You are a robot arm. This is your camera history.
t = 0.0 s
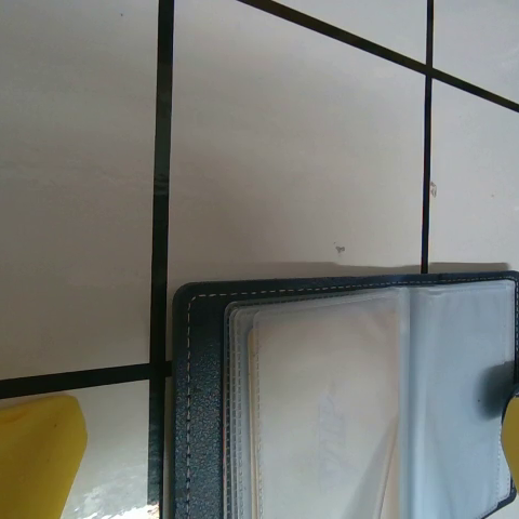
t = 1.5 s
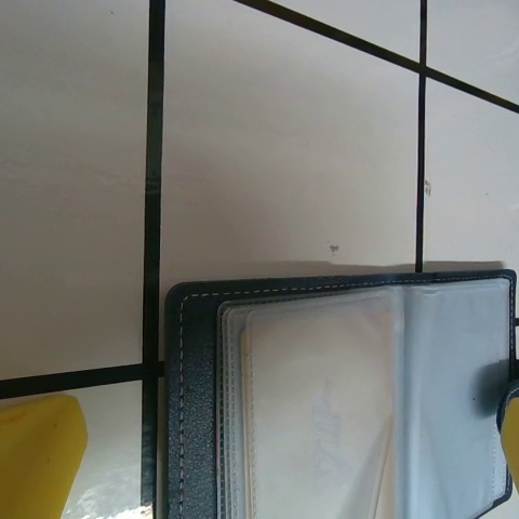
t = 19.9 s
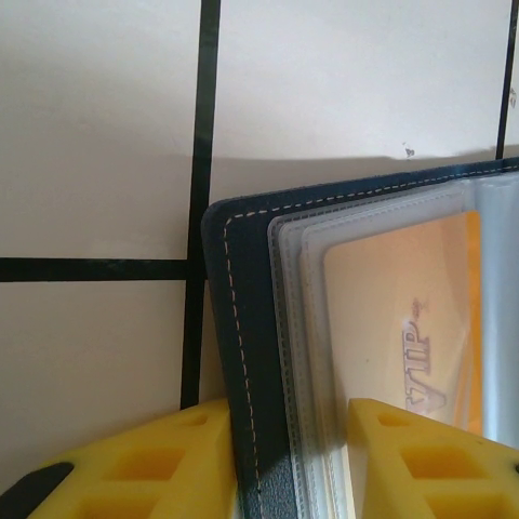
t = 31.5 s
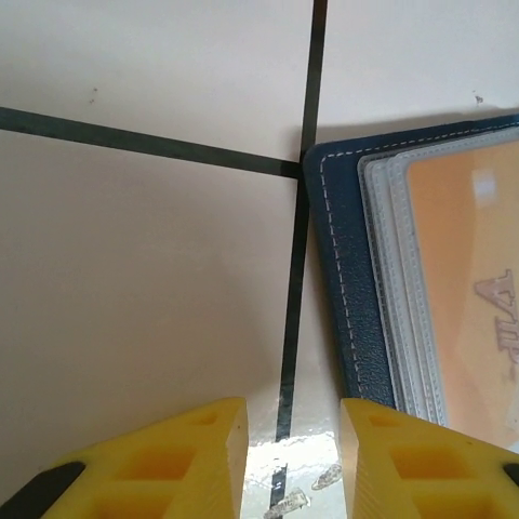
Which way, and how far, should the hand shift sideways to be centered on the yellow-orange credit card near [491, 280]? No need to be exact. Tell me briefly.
Roughly 56 millimeters to the right.
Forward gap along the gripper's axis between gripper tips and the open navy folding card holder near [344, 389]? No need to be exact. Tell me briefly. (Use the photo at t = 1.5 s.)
The open navy folding card holder near [344, 389]: 29 millimeters.
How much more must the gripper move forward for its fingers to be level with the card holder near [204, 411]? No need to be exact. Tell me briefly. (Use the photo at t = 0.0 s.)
9 millimeters more.
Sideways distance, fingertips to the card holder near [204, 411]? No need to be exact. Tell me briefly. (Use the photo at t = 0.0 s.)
Approximately 22 millimeters to the left.
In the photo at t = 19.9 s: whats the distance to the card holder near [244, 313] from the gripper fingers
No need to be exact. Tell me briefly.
It's 29 millimeters.
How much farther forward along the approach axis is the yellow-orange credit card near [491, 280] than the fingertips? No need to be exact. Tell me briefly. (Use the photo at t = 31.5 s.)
About 38 millimeters, forward only.
